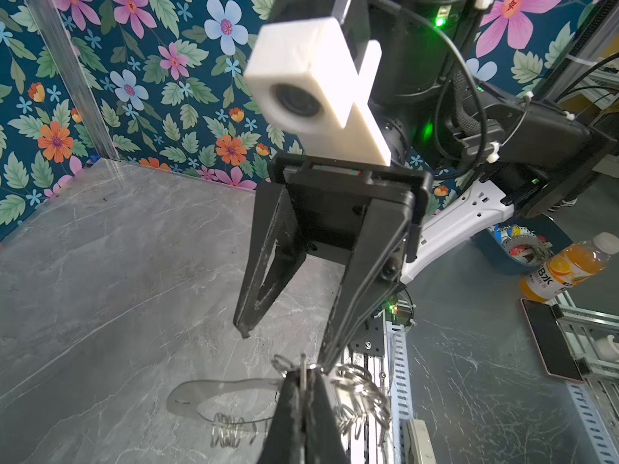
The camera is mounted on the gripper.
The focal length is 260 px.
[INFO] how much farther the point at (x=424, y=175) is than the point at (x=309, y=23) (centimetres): 5.7
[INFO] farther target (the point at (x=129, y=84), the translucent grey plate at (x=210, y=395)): point at (x=129, y=84)
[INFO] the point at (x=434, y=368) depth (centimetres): 50.4
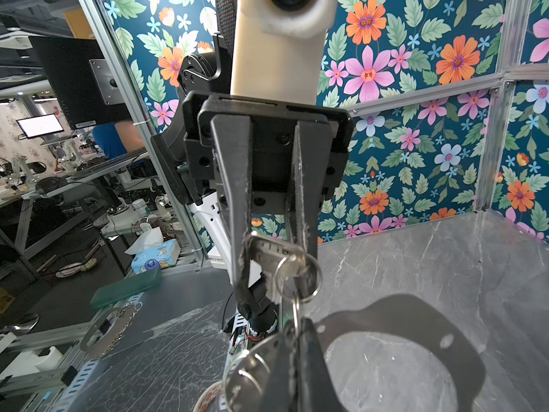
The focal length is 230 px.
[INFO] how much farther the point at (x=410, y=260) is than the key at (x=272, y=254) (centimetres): 53.1
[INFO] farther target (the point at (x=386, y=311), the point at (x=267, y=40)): point at (x=386, y=311)
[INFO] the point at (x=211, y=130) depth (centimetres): 11.6
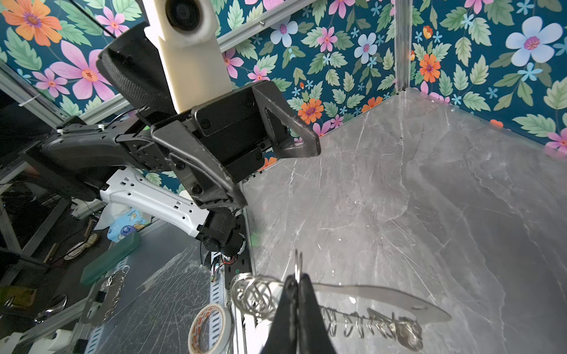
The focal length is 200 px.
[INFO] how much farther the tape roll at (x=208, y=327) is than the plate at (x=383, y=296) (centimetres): 7.2
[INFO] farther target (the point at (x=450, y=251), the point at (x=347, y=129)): point at (x=347, y=129)
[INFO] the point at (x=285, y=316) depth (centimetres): 6.8
